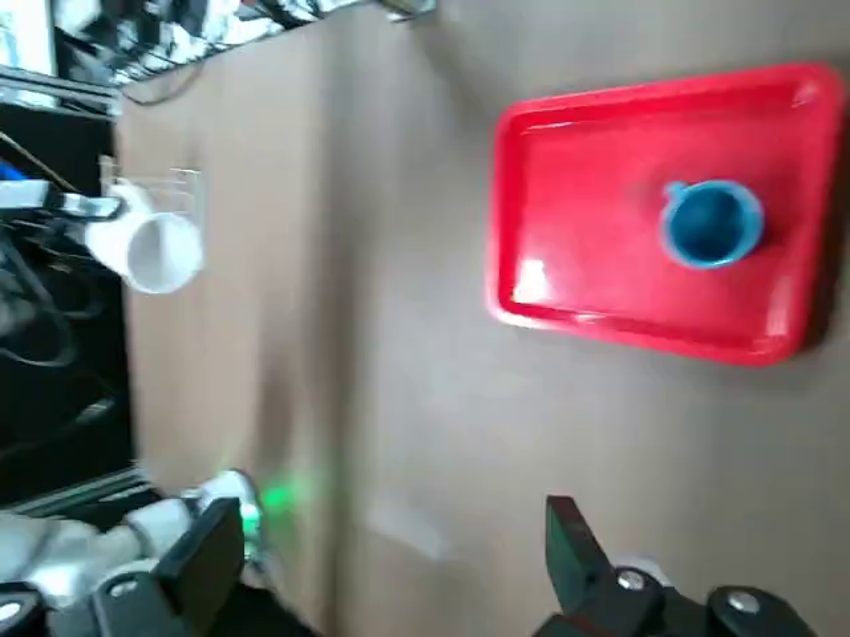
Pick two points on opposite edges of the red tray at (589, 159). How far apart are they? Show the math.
Physical size ≈ 26.0 cm
Opposite edges: (652, 347), (673, 81)
Size in pixels = √((673 - 652)² + (347 - 81)²) = 267 px
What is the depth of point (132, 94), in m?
1.360
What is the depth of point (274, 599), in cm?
118.4
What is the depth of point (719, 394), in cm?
52.3
